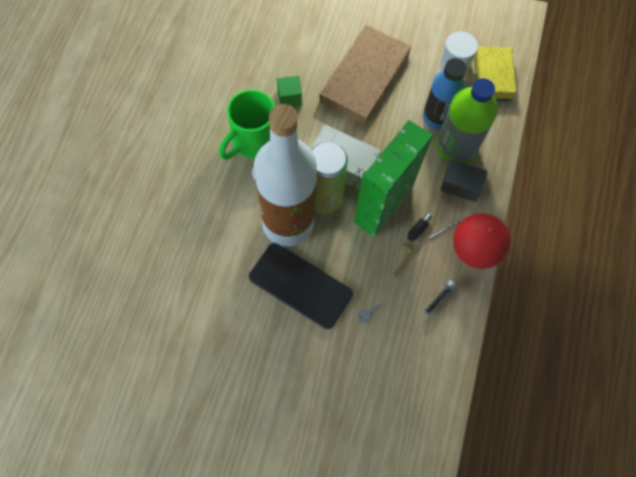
closest to lens, pixel (x=288, y=156) or the cylinder @ (x=460, y=49): Pixel (x=288, y=156).
closest to lens, pixel (x=585, y=106) or the box @ (x=365, y=75): The box @ (x=365, y=75).
closest to lens, pixel (x=468, y=67) or pixel (x=241, y=411): Pixel (x=241, y=411).
closest to lens, pixel (x=246, y=41) or pixel (x=269, y=339): Pixel (x=269, y=339).
the cylinder @ (x=460, y=49) ↔ the box @ (x=365, y=75) distance: 6.0 inches.
the block @ (x=463, y=181) depth: 38.0 inches.
pixel (x=362, y=61) depth estimate: 41.1 inches.
the block @ (x=463, y=181) to pixel (x=362, y=61) dist: 10.1 inches.
